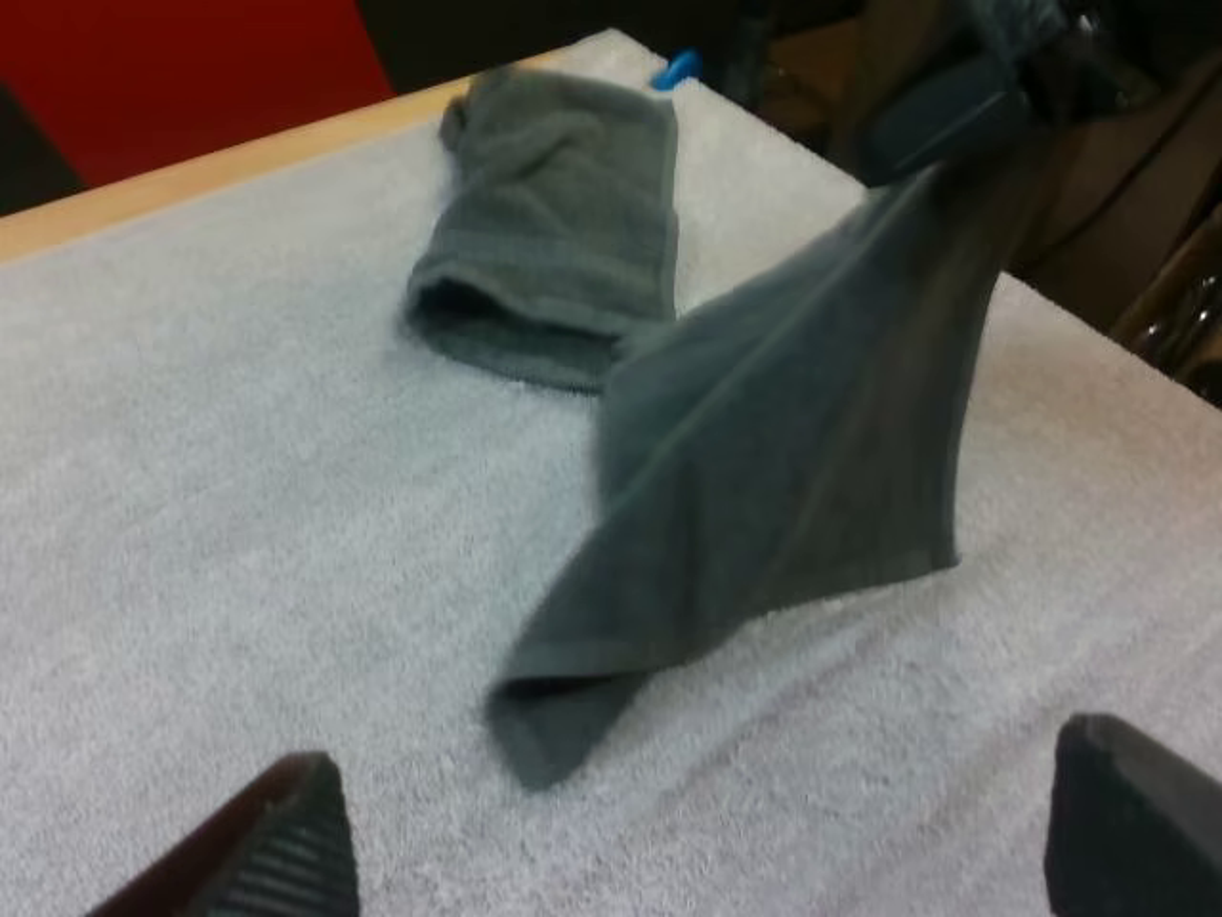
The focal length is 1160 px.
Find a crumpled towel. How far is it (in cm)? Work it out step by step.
Pixel: (552, 220)
Edge pixels: (446, 207), (676, 254)
Size in pixels = sqrt((676 - 446)**2 + (254 - 207)**2) = 235 px
Actual size ~ 13.1 cm
Depth = focal length * actual size / size in pixels = 1160 * 13.1 / 235 = 64.7 cm
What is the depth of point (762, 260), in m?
0.682
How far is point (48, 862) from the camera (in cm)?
38.8
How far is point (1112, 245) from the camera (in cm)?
186.3
